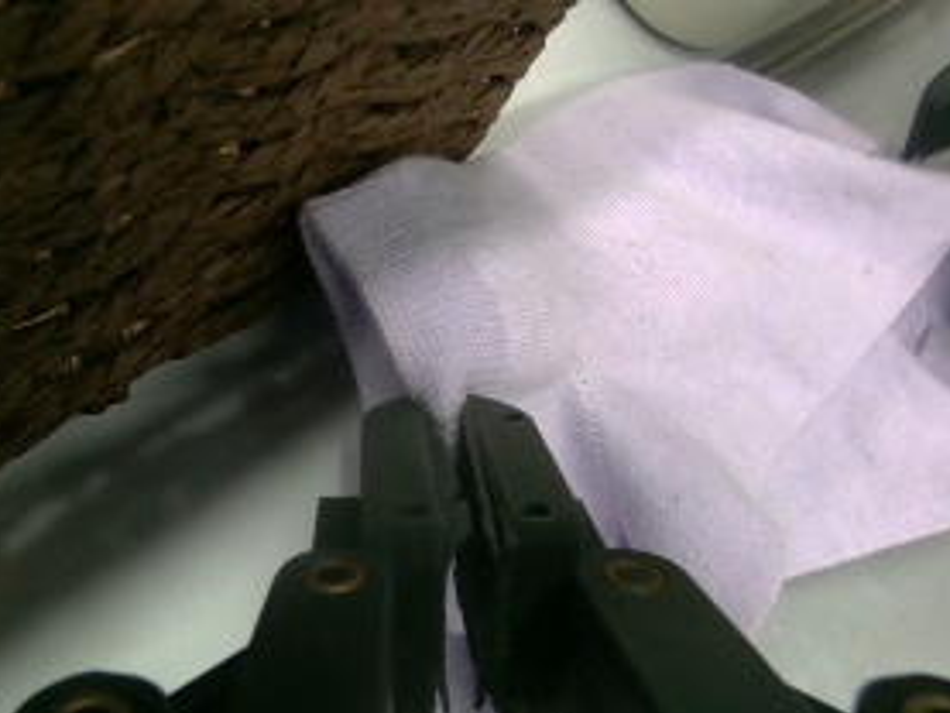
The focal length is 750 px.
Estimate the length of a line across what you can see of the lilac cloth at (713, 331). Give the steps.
Physical size ~ 11.1 cm
Edges: (604, 91), (822, 568)
Size in the image = sqrt((822 - 604)**2 + (568 - 91)**2) = 524 px
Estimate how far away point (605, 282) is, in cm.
13.1
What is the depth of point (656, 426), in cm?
11.6
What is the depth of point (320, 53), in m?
0.080
